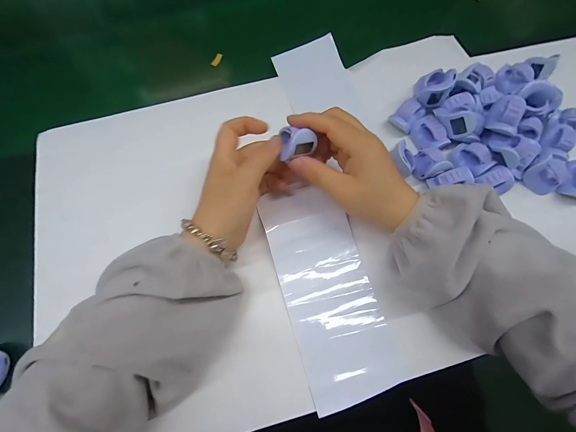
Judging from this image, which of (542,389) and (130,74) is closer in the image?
(542,389)

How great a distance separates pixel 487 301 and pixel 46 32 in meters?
1.580

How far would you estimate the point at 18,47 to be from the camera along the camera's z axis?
106.4 cm

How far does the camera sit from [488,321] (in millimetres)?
243

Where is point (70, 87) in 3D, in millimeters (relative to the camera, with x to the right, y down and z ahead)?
(-905, -536, 1219)

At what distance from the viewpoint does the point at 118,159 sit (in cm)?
54.0

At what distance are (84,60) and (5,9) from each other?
26.1cm

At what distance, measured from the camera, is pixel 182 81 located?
57.86 inches

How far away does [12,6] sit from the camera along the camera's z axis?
39.78 inches

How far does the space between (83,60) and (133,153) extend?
1.016 metres

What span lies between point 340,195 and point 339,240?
0.198 ft

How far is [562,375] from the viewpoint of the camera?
0.743 feet

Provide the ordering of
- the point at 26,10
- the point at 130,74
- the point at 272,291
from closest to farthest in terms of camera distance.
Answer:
the point at 272,291, the point at 26,10, the point at 130,74

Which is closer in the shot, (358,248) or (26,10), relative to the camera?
(358,248)

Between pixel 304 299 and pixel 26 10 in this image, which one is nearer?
pixel 304 299

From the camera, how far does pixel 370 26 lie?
1.171m

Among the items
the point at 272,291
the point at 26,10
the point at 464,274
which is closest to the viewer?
the point at 464,274

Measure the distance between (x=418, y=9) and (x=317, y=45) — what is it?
2.868 feet

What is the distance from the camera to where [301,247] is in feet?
0.997

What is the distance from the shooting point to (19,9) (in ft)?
3.364

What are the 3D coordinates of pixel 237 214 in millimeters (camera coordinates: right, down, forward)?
(-43, -1, 250)

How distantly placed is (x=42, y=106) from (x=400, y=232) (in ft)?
4.861

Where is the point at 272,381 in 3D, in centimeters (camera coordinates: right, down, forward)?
(-1.4, 14.7, 26.5)
